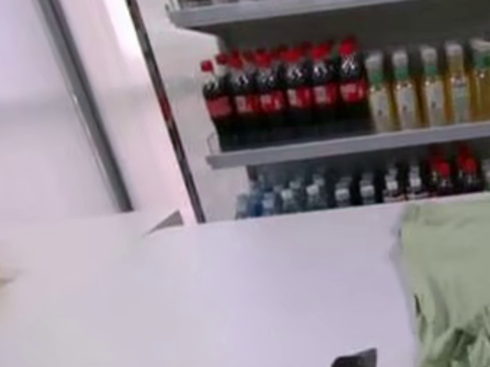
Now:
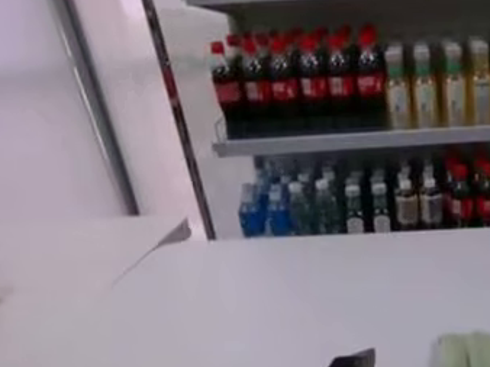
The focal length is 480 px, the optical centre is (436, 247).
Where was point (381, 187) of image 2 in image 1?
[370, 189]
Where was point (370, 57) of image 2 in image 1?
[351, 66]
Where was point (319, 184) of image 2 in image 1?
[310, 190]
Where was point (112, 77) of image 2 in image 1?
[110, 104]
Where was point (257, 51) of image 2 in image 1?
[244, 67]
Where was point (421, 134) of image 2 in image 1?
[404, 135]
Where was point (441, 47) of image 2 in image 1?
[418, 52]
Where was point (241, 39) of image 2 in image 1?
[229, 57]
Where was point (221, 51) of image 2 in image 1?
[210, 69]
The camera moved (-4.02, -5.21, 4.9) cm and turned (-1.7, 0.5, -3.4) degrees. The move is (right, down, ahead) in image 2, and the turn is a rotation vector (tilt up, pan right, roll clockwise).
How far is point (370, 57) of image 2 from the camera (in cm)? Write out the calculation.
In image 1: (351, 66)
Lens distortion: small
With the camera's turn undone = (351, 66) rotated by (1.7, -0.5, 3.4) degrees = (357, 44)
Parallax in x = 357 - 370 = -13 px
Pixels from centre = 357 - 436 = -79 px
Depth = (focal length * move right - pixels from centre * move ahead) / parallax = (480 * (-4.02) - (-79) * 4.9) / (-13) = (-1929.6 - (-387.1)) / (-13) = -1542.5 / (-13) = 118.7 cm
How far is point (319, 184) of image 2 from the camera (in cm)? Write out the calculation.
In image 1: (310, 190)
Lens distortion: small
With the camera's turn undone = (310, 190) rotated by (1.7, -0.5, 3.4) degrees = (309, 168)
Parallax in y = 168 - 184 = -16 px
Pixels from centre = 168 - 247 = -79 px
Depth = (focal length * move down - pixels from centre * move ahead) / parallax = (480 * (-5.21) - (-79) * 4.9) / (-16) = (-2500.8 - (-387.1)) / (-16) = -2113.7 / (-16) = 132.1 cm
